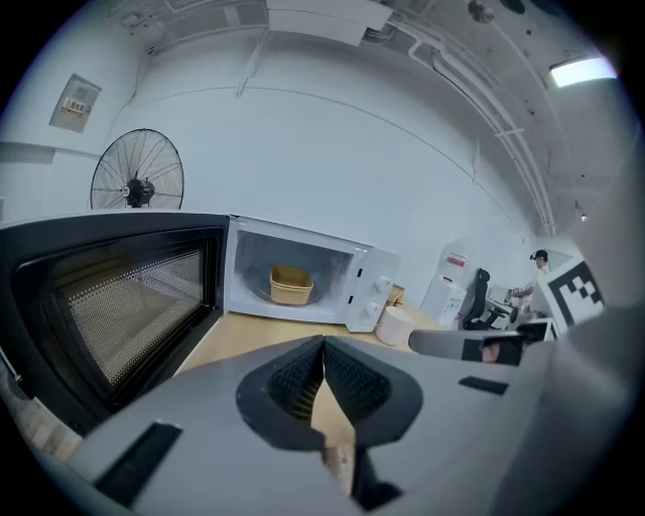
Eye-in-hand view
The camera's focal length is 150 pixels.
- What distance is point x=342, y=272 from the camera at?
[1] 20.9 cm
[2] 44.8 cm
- 2
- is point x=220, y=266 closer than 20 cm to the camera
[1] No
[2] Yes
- 1
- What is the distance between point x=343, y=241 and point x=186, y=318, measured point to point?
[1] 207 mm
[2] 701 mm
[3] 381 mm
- 3
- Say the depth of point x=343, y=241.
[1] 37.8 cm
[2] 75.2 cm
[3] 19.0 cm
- 1
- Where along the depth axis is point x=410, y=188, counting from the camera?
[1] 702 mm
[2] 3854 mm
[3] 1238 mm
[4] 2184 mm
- 3
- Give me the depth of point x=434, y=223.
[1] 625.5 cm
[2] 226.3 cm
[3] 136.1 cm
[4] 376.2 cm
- 3
